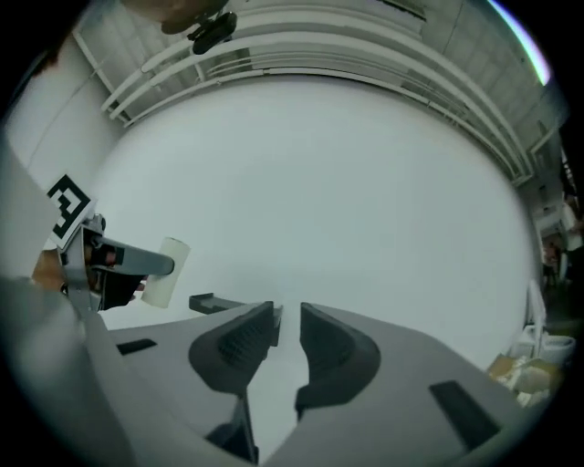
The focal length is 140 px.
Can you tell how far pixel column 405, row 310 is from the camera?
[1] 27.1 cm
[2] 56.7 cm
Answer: [1]
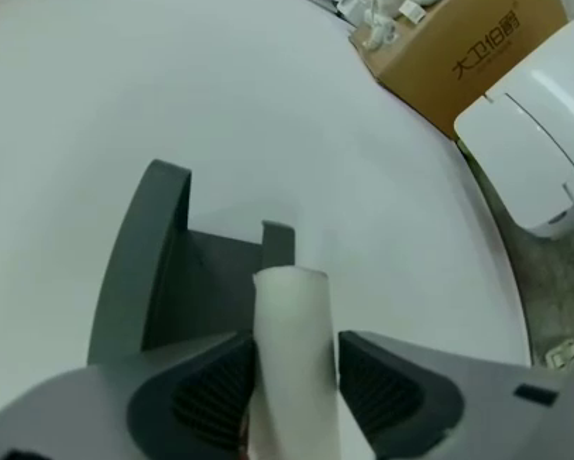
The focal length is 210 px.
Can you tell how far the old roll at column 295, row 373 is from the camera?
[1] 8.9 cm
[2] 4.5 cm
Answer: [1]
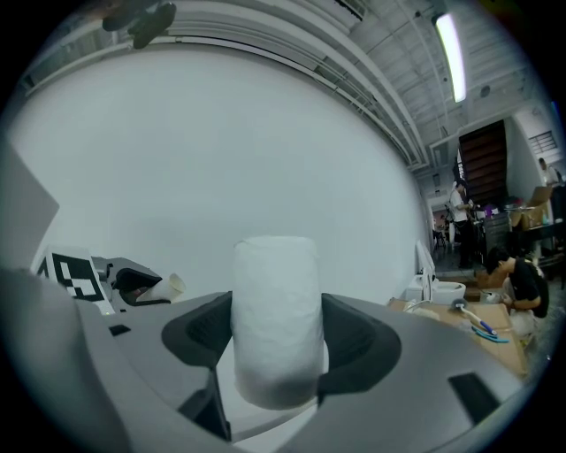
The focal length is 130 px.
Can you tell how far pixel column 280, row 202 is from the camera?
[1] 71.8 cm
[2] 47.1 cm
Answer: [2]
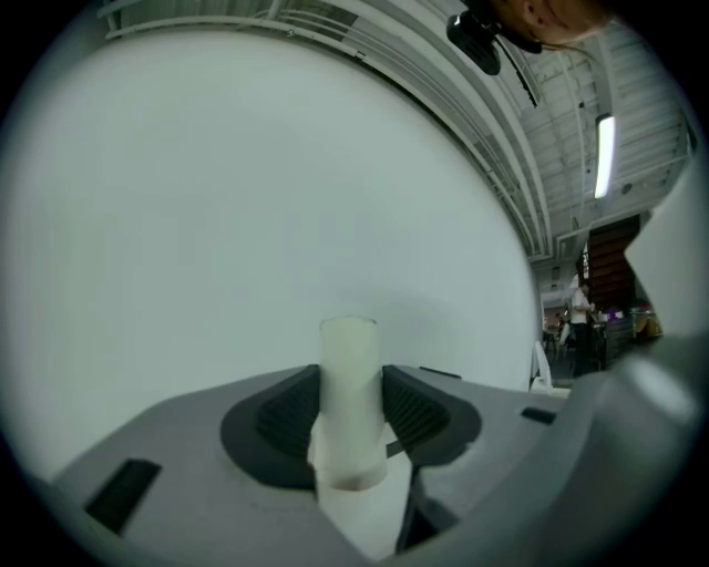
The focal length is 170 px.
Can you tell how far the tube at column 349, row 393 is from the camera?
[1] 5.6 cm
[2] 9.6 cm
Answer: [2]
